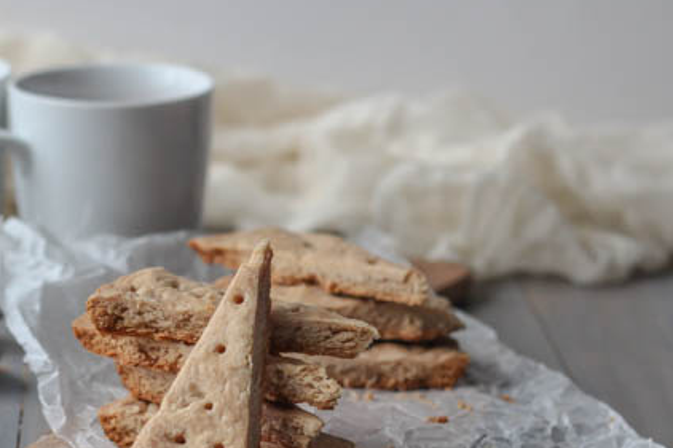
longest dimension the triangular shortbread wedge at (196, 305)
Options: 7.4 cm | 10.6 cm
10.6 cm
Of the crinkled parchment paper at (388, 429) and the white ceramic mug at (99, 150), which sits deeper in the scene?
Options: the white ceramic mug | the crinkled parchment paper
the white ceramic mug
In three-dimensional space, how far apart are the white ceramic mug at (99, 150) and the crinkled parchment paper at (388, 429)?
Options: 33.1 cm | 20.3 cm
20.3 cm
